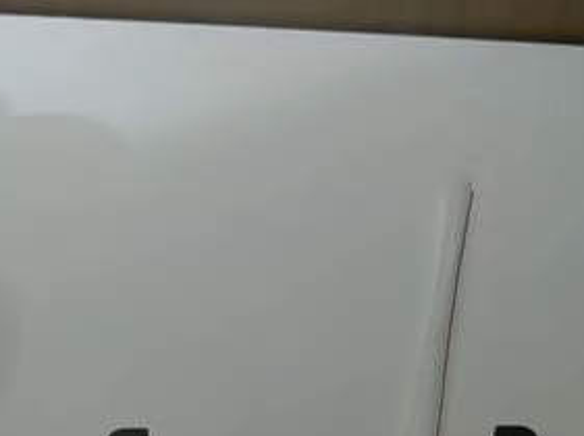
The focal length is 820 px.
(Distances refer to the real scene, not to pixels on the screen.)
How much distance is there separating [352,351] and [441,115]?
14.5 centimetres

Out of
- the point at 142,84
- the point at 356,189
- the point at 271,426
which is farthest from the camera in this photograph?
the point at 142,84

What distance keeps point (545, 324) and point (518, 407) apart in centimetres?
4.0

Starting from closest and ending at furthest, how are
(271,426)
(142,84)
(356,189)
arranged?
1. (271,426)
2. (356,189)
3. (142,84)

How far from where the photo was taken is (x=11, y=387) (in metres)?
0.249

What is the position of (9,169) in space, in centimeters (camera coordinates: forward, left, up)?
(33.6, 11.6, 2.0)

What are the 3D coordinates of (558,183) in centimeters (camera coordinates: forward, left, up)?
(33.9, -10.9, 1.4)

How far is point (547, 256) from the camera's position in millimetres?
307

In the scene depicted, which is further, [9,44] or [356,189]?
[9,44]

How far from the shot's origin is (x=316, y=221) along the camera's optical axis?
1.042 feet

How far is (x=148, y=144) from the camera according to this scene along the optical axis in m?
0.351

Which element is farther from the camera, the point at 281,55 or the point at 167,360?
the point at 281,55

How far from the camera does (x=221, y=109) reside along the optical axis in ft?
1.212

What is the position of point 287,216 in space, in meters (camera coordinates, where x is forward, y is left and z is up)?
(0.319, 0.002, 0.000)

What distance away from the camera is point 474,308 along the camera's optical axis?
0.285m

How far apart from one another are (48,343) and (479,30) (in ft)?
0.852

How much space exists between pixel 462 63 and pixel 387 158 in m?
0.082

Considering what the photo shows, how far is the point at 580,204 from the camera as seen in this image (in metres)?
0.330

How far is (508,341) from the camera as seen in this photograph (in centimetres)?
27.3

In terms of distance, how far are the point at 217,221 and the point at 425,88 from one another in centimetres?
12.8

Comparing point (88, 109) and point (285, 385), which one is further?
point (88, 109)

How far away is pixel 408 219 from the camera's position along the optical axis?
0.321 m

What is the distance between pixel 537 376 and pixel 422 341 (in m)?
0.038
